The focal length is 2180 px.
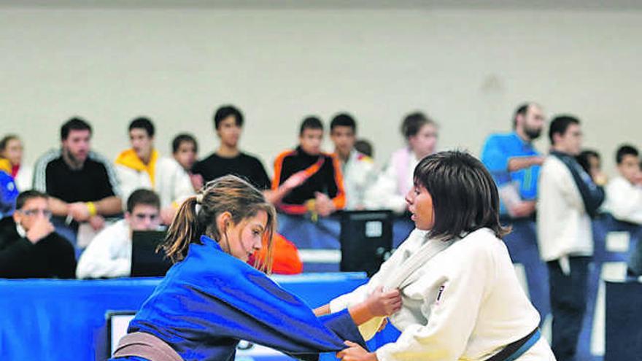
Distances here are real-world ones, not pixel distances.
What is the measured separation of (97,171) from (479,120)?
29.3 ft

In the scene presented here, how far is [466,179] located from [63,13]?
14850 mm

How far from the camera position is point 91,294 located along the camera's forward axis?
10.0 m

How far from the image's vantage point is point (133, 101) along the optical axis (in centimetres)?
2183

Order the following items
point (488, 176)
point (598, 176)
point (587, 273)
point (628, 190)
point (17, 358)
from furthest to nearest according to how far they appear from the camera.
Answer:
point (598, 176), point (628, 190), point (587, 273), point (17, 358), point (488, 176)

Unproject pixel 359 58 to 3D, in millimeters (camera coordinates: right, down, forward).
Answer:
(402, -1280, 22865)

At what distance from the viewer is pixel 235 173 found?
1463cm

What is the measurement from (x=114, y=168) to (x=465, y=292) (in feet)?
27.2

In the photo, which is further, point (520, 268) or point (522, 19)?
point (522, 19)

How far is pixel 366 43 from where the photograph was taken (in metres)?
22.8

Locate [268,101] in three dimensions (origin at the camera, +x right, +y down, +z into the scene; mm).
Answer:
(-540, -815, 22521)

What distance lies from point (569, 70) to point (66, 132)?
10102 mm

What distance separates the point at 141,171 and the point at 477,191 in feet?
29.4

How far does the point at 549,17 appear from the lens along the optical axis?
23480 mm

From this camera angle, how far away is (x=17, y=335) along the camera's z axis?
33.1ft

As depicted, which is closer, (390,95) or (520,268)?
(520,268)

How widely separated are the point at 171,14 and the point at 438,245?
1476 centimetres

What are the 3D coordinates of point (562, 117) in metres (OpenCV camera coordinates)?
(1.65, -0.43, 14.90)

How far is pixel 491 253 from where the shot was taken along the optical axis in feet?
23.5

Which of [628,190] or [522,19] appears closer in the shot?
[628,190]

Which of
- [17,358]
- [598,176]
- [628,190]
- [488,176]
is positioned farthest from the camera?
[598,176]

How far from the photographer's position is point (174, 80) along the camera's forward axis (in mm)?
22116

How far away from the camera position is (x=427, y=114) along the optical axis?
897 inches
